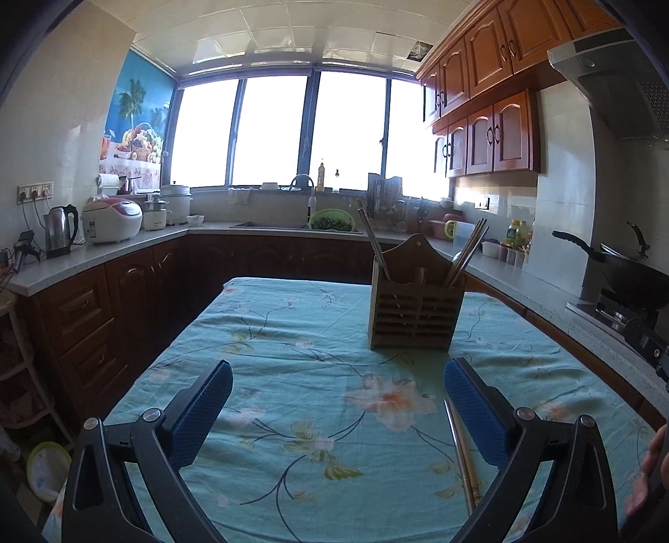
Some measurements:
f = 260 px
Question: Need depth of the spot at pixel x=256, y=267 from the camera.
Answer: 1.50m

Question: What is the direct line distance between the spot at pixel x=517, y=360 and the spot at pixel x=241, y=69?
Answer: 2.63m

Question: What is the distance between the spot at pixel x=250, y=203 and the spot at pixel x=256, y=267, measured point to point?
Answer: 0.72m

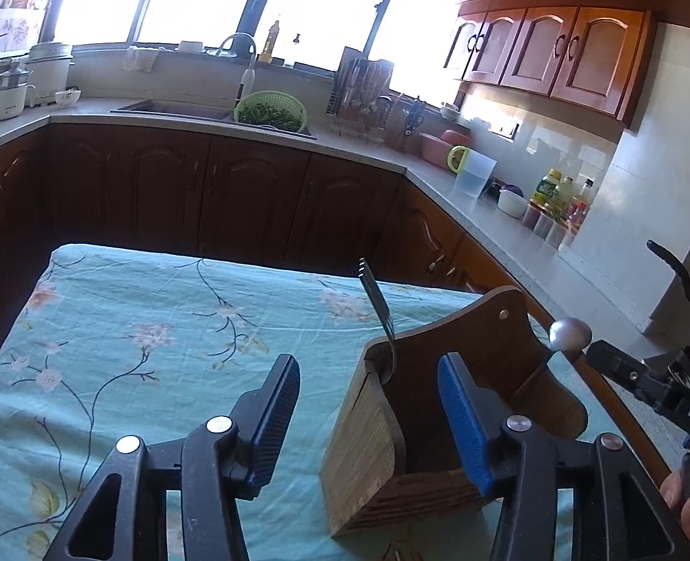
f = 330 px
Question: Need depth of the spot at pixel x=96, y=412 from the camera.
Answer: 0.20m

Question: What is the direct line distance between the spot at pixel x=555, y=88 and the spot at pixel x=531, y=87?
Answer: 0.15m

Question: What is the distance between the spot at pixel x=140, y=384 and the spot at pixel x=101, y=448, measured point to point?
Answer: 0.07m

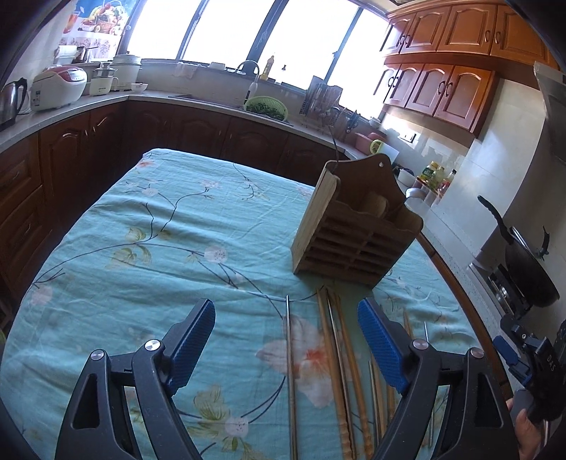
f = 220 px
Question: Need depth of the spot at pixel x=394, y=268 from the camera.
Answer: 0.44m

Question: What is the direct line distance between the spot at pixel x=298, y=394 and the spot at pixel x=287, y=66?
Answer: 1.89m

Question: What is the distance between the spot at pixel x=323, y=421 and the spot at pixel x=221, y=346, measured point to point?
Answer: 0.12m

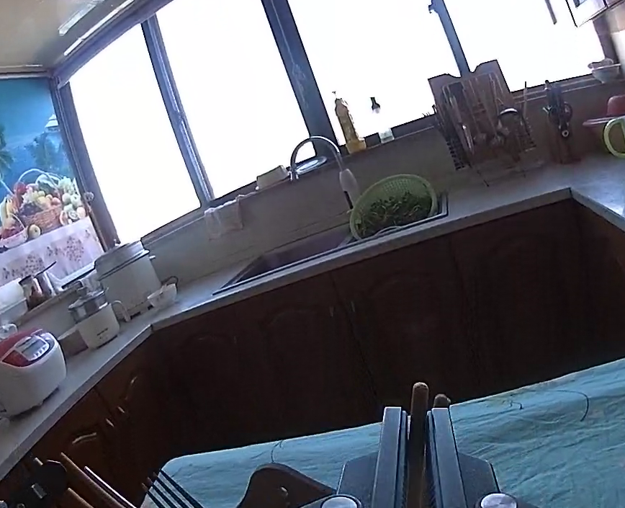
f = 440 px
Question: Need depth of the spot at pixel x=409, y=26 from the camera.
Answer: 1.54m

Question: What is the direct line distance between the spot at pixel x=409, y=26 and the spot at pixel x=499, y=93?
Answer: 0.51m

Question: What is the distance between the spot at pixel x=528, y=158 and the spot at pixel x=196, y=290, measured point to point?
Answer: 1.25m

